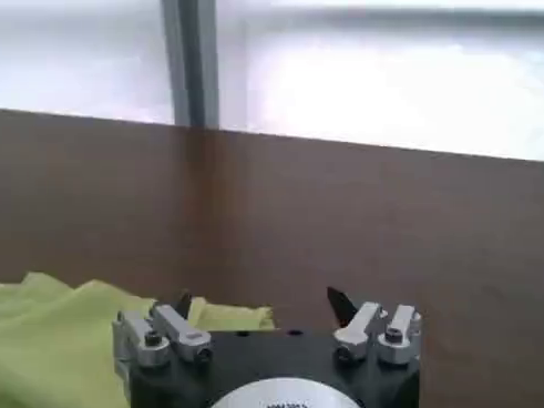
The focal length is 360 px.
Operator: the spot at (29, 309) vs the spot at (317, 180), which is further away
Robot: the spot at (317, 180)
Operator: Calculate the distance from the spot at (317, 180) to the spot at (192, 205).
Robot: about 6.0 inches
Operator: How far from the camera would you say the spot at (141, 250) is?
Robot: about 13.3 inches
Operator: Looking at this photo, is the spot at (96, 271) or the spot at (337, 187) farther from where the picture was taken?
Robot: the spot at (337, 187)
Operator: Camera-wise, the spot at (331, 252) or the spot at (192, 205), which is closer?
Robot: the spot at (331, 252)
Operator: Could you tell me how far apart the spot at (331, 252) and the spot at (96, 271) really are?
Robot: about 8.5 inches
